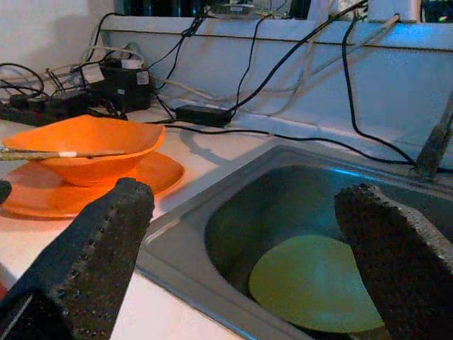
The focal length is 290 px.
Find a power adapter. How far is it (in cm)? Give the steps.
Location: (191, 113)
Endpoints: (174, 111), (230, 120)
Size in the image = sqrt((230 - 174)^2 + (120 - 111)^2) = 57 px
Actual size: about 14.0 cm
Depth = focal length * actual size / size in the image = 290 * 14.0 / 57 = 71.2 cm
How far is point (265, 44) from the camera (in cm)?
56.9
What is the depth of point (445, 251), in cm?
6.3
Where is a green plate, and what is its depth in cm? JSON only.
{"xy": [306, 280], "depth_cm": 44.6}
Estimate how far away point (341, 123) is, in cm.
54.8
